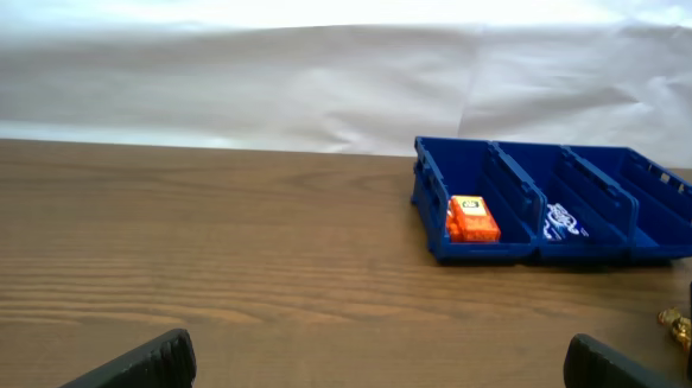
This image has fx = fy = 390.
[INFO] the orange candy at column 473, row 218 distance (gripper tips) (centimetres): 31.4
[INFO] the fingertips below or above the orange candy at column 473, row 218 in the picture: below
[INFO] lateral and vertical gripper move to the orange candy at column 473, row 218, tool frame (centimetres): right: 8.5, down: 10.5
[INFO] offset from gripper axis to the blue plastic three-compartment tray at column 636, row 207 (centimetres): right: 24.8, down: 9.1
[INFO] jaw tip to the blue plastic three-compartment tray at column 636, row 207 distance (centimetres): 39.4
